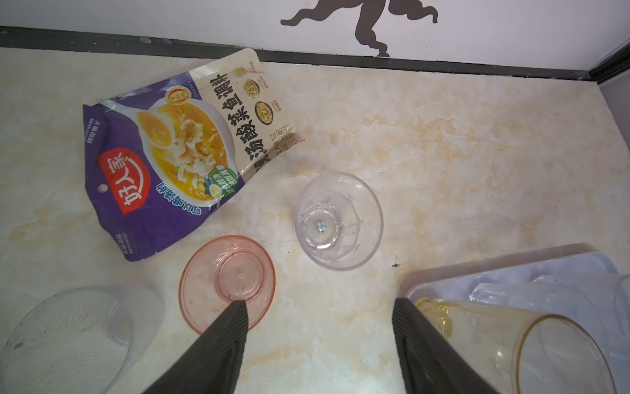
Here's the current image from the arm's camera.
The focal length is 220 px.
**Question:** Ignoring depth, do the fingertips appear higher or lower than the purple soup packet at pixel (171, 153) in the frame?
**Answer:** In the frame, the fingertips appear lower than the purple soup packet at pixel (171, 153).

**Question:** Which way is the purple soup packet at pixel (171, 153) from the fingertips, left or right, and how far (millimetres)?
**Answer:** 167 millimetres to the left, roughly.

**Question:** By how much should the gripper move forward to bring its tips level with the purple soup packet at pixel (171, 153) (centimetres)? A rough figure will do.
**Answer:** 18 centimetres.

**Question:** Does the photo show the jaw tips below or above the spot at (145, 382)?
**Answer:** The jaw tips appear above the spot at (145, 382) in the photo.

